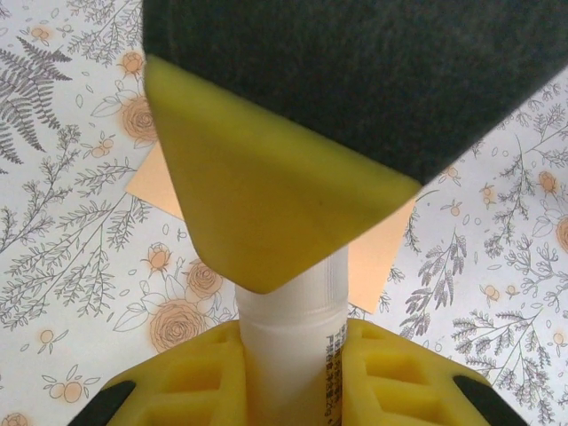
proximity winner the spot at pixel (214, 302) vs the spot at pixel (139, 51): the spot at pixel (214, 302)
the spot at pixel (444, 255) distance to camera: 29.6 centimeters
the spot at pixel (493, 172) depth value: 32.4 centimeters
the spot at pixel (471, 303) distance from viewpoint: 28.8 centimeters
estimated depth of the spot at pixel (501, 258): 30.3 centimeters
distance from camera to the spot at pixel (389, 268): 28.5 centimeters
